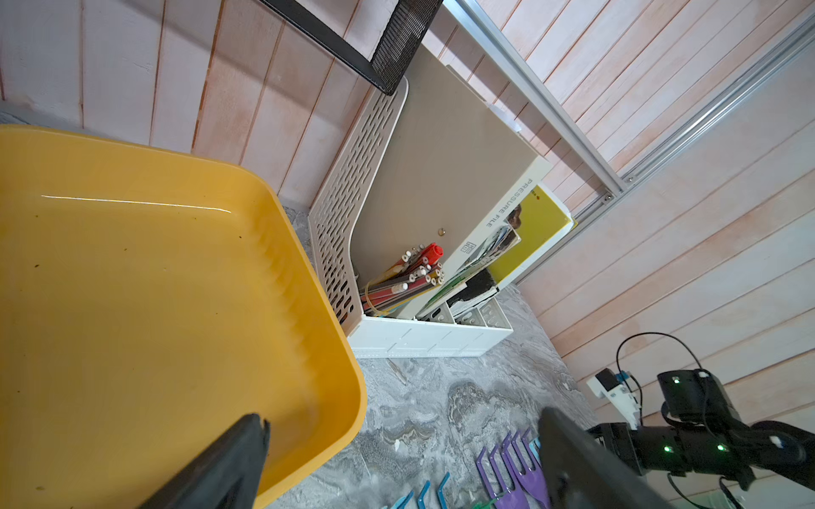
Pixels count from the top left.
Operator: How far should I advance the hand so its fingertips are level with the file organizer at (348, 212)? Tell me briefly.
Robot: The file organizer at (348, 212) is 0.319 m ahead.
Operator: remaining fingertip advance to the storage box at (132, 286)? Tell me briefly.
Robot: I'd say 0.178 m.
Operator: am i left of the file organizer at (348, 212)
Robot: no
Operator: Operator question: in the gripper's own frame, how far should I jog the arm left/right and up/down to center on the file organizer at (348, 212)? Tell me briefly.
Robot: Shift 0.072 m to the left and 0.035 m down.
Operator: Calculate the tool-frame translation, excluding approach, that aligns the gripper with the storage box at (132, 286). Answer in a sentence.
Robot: It's 0.264 m to the left and 0.060 m down in the gripper's frame.
